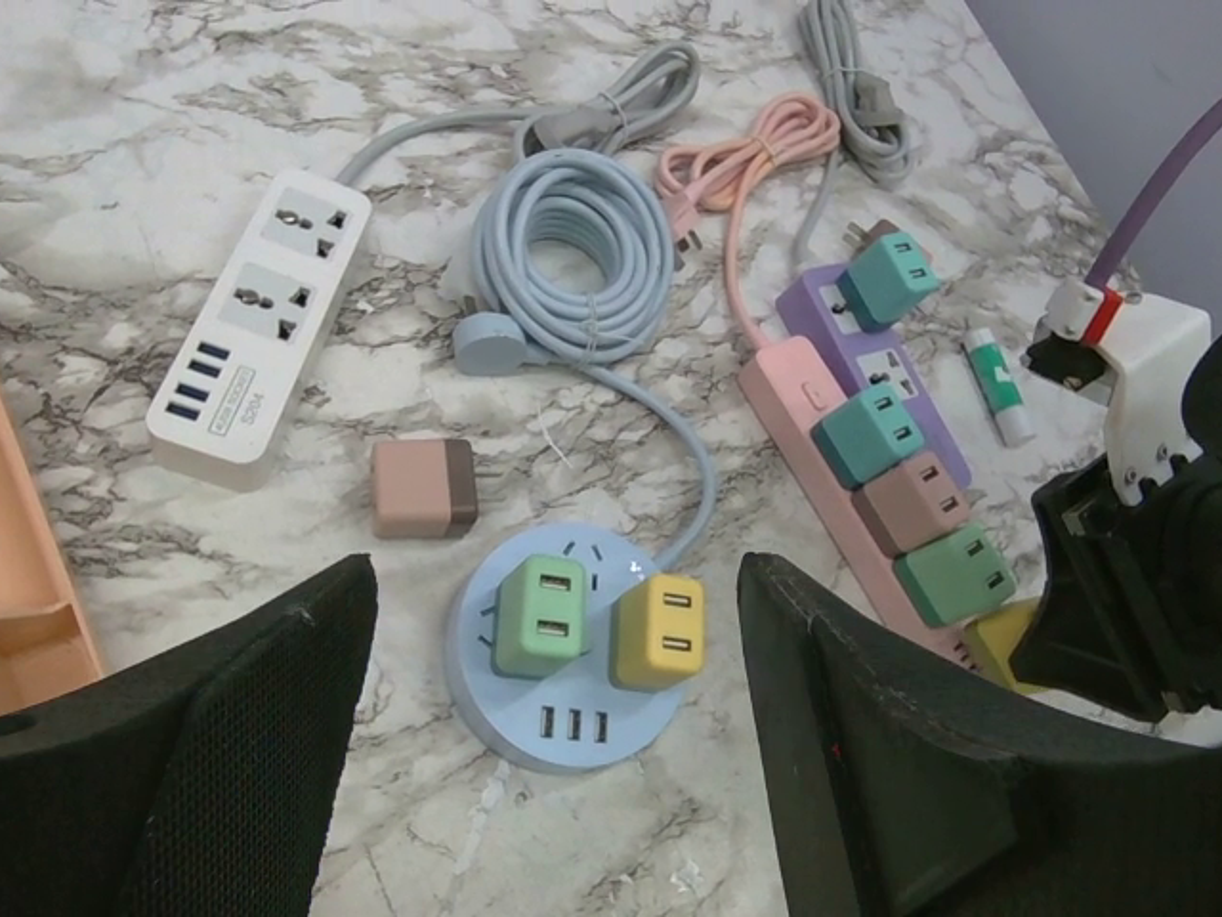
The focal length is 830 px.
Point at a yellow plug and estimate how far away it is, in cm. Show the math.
Pixel: (659, 606)
Endpoints: (658, 574), (658, 688)
Apparent size = 688 - 574 = 114 px
Actual size: about 4.6 cm
Distance from the camera = focal length * actual size / apparent size = 830 * 4.6 / 114 = 33.5 cm
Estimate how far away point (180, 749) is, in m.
0.077
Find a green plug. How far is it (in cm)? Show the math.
Pixel: (541, 591)
Endpoints: (497, 617), (583, 617)
Apparent size = 583 - 497 = 86 px
Actual size: about 3.4 cm
Distance from the camera = focal length * actual size / apparent size = 830 * 3.4 / 86 = 32.8 cm
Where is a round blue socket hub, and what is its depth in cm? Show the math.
Pixel: (564, 725)
Endpoints: (532, 529), (584, 770)
Apparent size = sqrt((584 - 532)^2 + (770 - 529)^2) = 247 px
Actual size: about 10.5 cm
Distance from the camera = focal length * actual size / apparent size = 830 * 10.5 / 247 = 35.3 cm
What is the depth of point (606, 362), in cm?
43.9
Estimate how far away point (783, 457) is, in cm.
47.9
